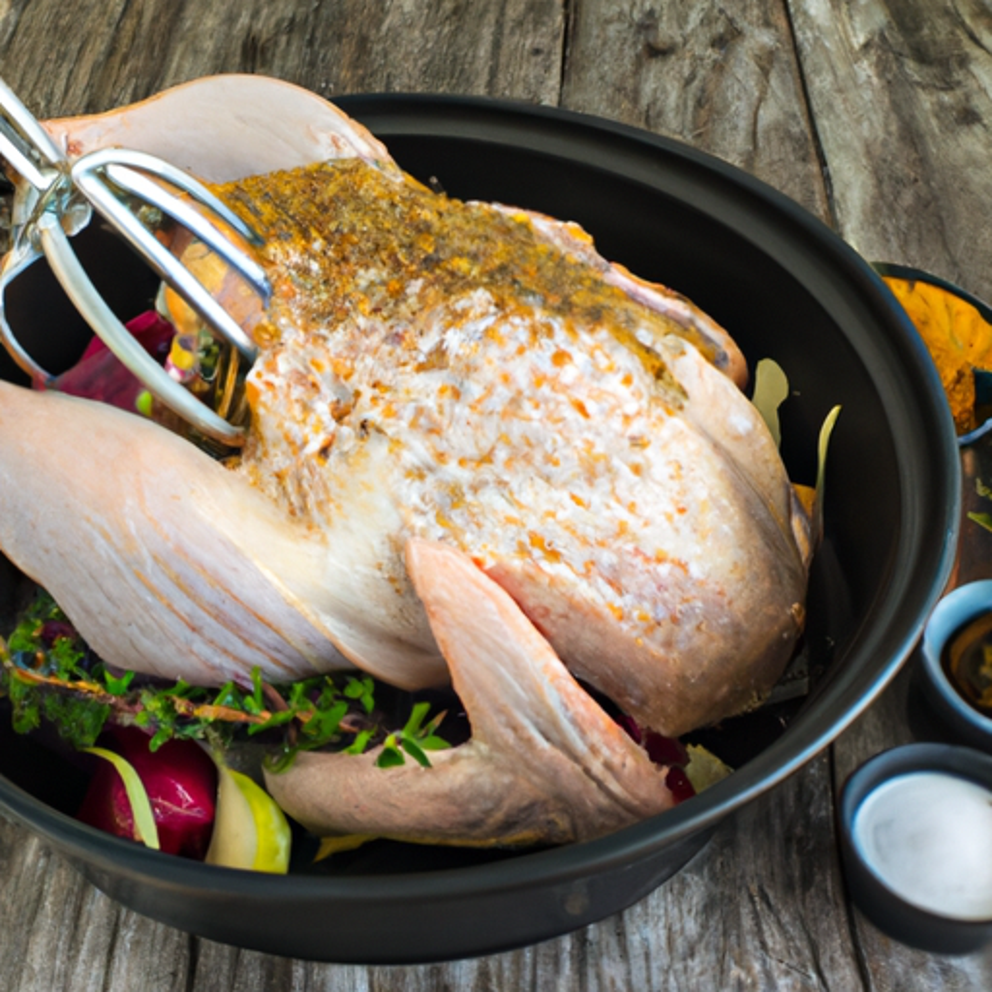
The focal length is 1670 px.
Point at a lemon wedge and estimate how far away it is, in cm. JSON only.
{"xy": [248, 826], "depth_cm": 69.4}
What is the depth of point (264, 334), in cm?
68.7
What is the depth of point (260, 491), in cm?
68.5
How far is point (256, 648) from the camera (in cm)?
68.7
